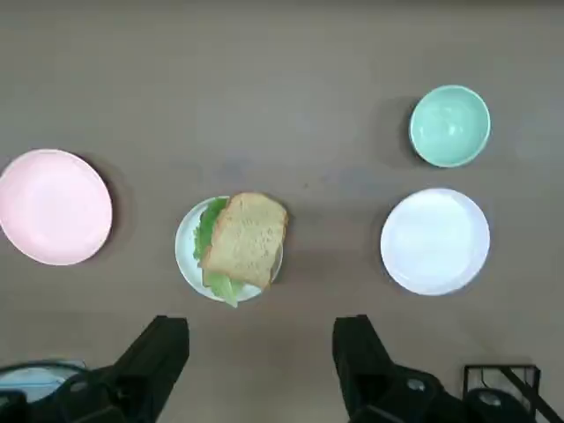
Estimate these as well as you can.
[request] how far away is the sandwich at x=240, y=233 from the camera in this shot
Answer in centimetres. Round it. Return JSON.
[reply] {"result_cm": 53}
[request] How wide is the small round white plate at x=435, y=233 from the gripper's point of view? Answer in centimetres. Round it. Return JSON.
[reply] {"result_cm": 18}
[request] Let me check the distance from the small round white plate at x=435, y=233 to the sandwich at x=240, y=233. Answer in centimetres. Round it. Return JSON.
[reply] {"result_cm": 33}
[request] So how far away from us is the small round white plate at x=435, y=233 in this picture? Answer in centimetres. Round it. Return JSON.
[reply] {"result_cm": 59}
